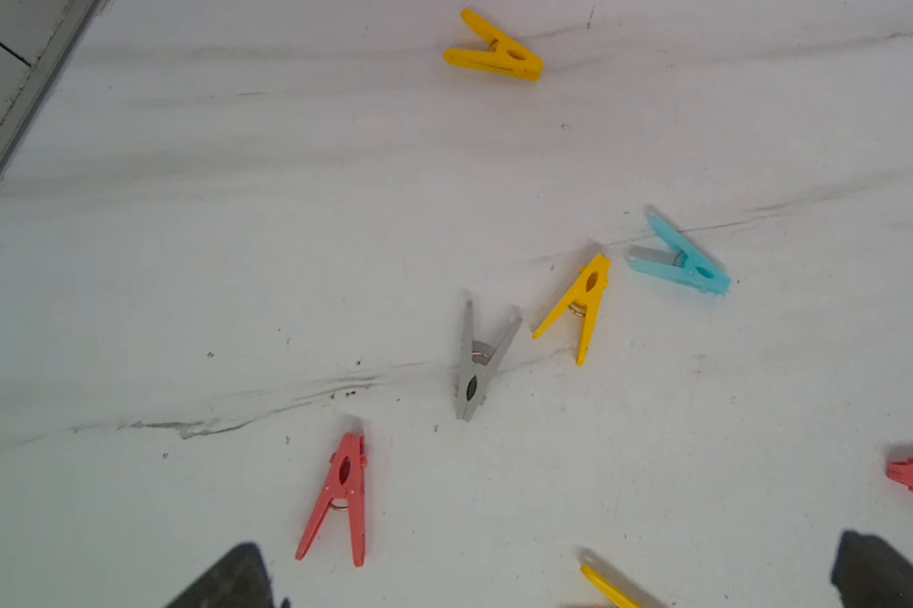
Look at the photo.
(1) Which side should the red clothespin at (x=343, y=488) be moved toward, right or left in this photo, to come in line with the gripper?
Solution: Right.
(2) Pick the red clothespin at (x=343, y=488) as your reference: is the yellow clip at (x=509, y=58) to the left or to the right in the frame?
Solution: Right.
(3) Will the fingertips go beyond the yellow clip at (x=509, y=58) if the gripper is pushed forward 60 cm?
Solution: Yes.
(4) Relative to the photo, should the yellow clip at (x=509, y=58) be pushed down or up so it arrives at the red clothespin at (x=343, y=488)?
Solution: Down.
